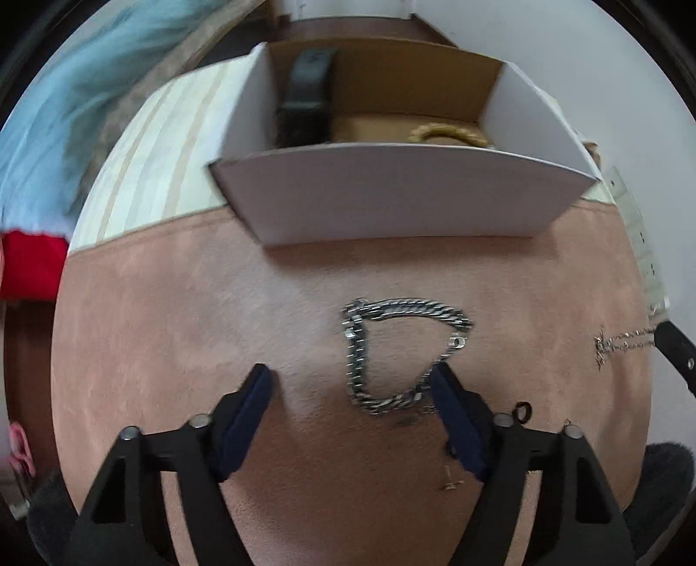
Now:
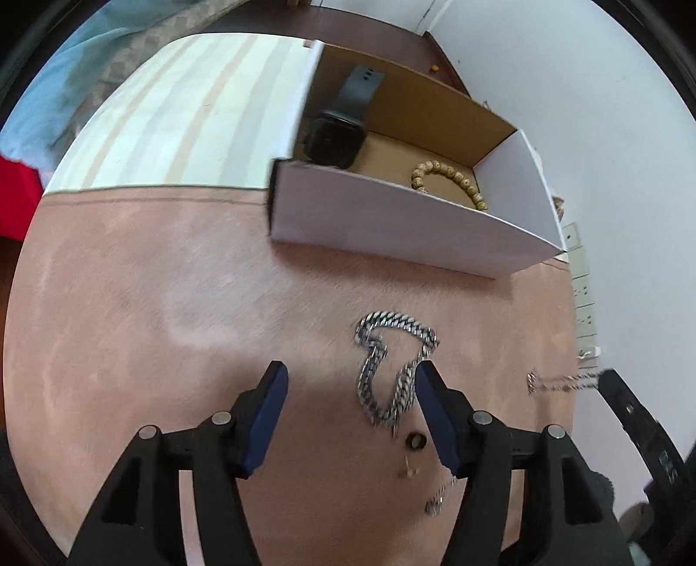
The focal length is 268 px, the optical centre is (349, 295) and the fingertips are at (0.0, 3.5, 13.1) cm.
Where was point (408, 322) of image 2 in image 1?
[429, 307]
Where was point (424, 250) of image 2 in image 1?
[428, 217]
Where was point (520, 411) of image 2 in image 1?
[589, 391]
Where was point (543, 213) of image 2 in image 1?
[559, 141]
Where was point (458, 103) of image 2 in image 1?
[427, 53]
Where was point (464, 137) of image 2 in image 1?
[453, 89]
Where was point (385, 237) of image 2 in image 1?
[373, 211]
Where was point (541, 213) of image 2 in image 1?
[556, 143]
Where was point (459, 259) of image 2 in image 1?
[477, 219]
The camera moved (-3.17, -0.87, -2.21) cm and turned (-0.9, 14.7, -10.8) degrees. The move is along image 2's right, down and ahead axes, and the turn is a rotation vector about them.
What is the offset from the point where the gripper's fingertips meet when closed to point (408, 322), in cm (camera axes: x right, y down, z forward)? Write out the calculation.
In image 1: (429, 307)
Lens distortion: small
Corrected for the turn = (429, 307) rotated by (0.9, -14.7, 10.8) degrees = (355, 310)
Parallax in x = 355 - 408 = -53 px
Pixels from centre = 355 - 349 = 6 px
Depth = (focal length * move right - pixels from centre * move ahead) / parallax = (268 * (-3.17) - 6 * (-2.21)) / (-53) = (-849.56 - (-13.26)) / (-53) = -836.3 / (-53) = 15.8 cm
Right of the camera = (x - centre x) * depth / focal length = (408 - 349) * 15.8 / 268 = 3.5 cm
Down from the camera = (y - centre y) * depth / focal length = (322 - 295) * 15.8 / 268 = 1.6 cm
From the fingertips = (right, down, depth) - fingertips = (3.5, 1.6, 15.8) - (0.0, 3.5, 13.1) = (3.5, -1.9, 2.7) cm
Between the fingers? no
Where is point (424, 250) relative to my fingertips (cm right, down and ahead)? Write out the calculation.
In image 1: (428, 217)
Lens distortion: small
Corrected for the turn = (428, 217) rotated by (0.9, -14.7, 10.8) degrees = (370, 225)
Parallax in x = 370 - 424 = -54 px
Pixels from centre = 370 - 349 = 21 px
Depth = (focal length * move right - pixels from centre * move ahead) / parallax = (268 * (-3.17) - 21 * (-2.21)) / (-54) = (-849.56 - (-46.41)) / (-54) = -803.15 / (-54) = 14.9 cm
Right of the camera ≈ 4.3 cm
Down from the camera ≈ -2.6 cm
From the fingertips = (right, down, depth) - fingertips = (4.3, -2.6, 14.9) - (0.0, 3.5, 13.1) = (4.3, -6.1, 1.8) cm
Between the fingers? no
